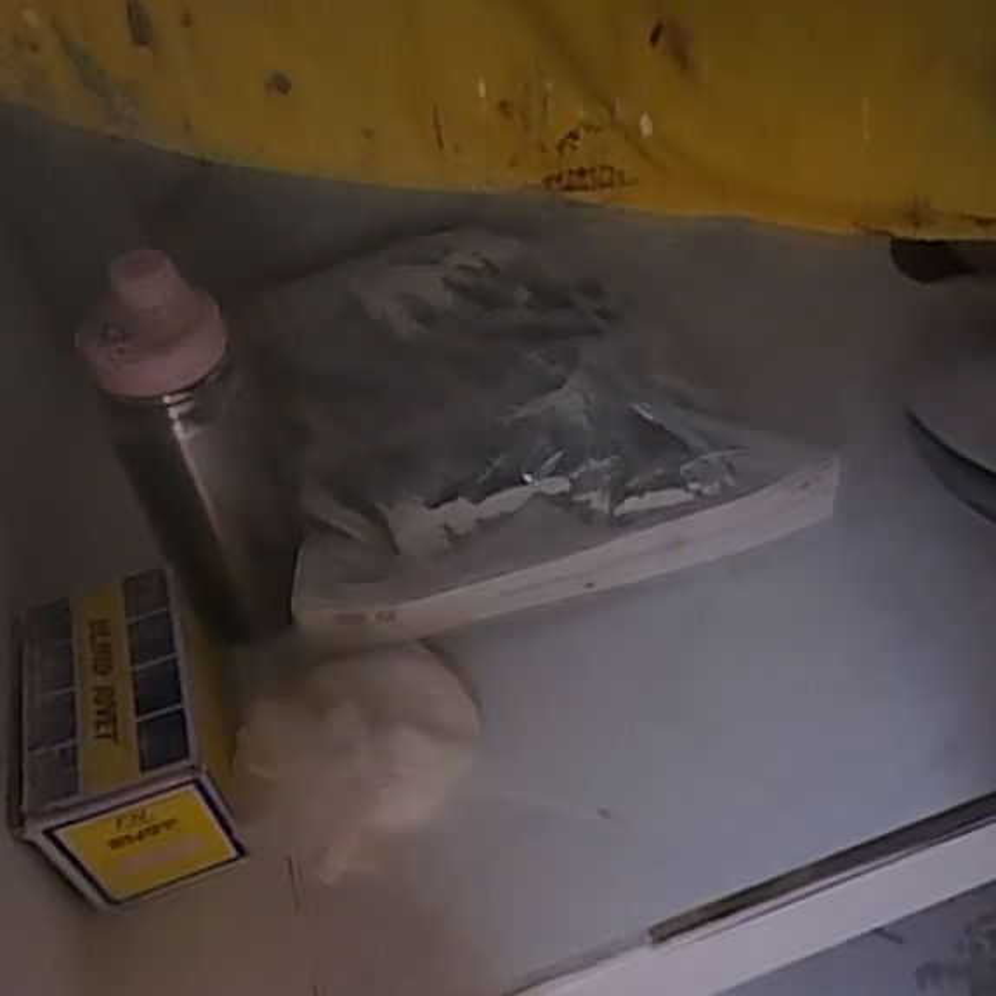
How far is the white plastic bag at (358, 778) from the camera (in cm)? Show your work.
Endpoints: (269, 812), (460, 680)
Physical size ≈ 12.1 cm
Apparent size = sqrt((460 - 269)^2 + (812 - 680)^2) = 232 px
Focal length ≈ 1000 px
Depth = focal length * physical size / apparent size = 1000 * 12.1 / 232 = 52.2 cm
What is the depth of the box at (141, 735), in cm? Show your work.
Endpoints: (128, 575), (126, 902)
Physical size ≈ 16.9 cm
Apparent size = sqrt((128 - 126)^2 + (902 - 575)^2) = 327 px
Depth = focal length * physical size / apparent size = 1000 * 16.9 / 327 = 51.7 cm
